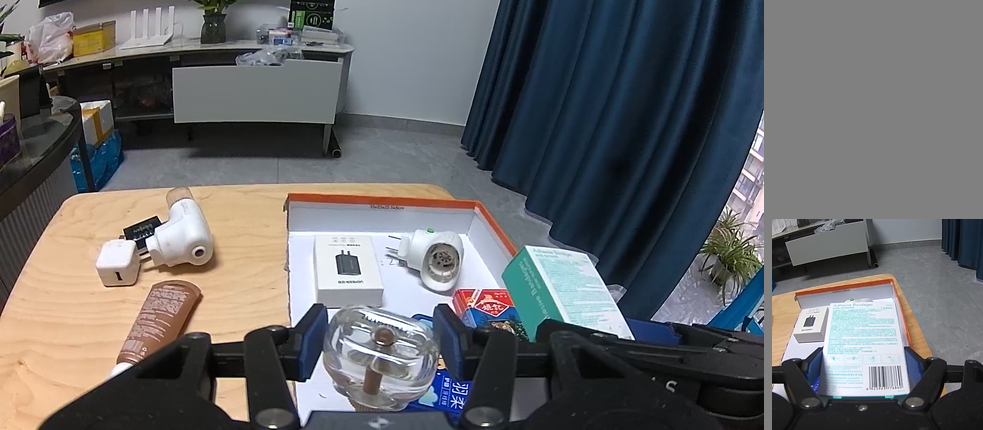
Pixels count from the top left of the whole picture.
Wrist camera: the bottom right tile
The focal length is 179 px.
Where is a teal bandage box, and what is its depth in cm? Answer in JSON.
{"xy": [864, 343], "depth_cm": 13.7}
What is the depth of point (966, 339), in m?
0.727
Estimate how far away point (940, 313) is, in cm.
90.4
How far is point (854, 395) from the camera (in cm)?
10.8
